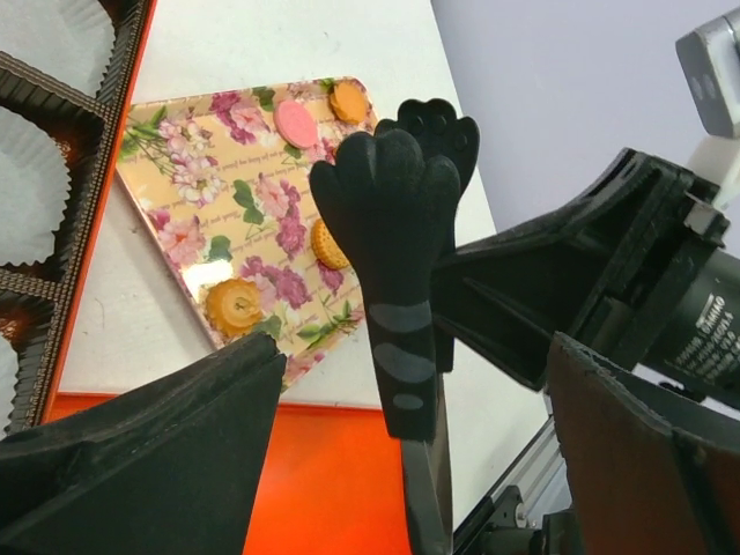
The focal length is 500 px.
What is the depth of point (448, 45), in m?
0.794
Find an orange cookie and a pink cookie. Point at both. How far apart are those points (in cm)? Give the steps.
Orange cookie: pixel (232, 309), depth ≈ 34.9 cm
Pink cookie: pixel (294, 120), depth ≈ 43.9 cm
Gap across the image ≈ 16.2 cm
Depth gap = 43.9 - 34.9 = 9.0 cm
Straight-line distance = √(gap across the image² + depth gap²) = √(16.2² + 9.0²) = 18.5 cm
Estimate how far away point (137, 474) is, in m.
0.077
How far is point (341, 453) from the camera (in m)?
0.411
